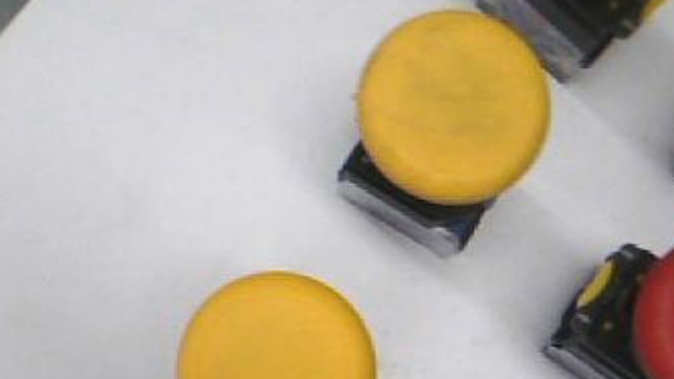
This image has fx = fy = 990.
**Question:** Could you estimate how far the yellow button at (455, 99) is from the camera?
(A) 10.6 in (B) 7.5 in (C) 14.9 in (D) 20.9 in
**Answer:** (B) 7.5 in

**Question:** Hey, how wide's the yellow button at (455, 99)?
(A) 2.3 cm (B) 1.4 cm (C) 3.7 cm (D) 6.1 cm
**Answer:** (C) 3.7 cm

